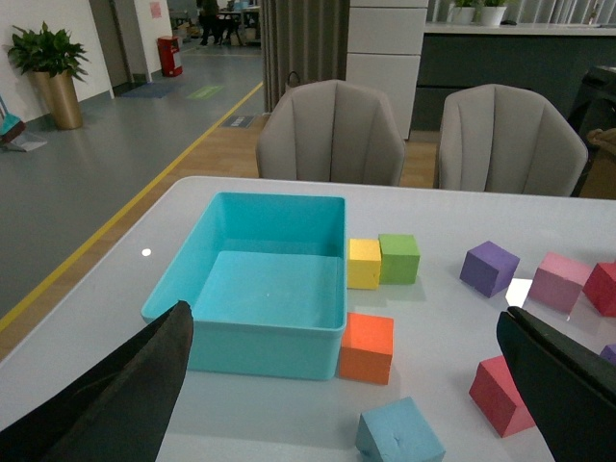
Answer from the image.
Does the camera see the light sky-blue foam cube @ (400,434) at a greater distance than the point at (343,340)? no
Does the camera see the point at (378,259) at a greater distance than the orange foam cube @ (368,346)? yes
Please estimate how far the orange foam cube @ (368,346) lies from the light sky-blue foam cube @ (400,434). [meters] ~0.11 meters
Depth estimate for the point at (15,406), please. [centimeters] That's 45 centimeters.
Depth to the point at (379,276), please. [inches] 25 inches or so.
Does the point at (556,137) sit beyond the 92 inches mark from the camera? no
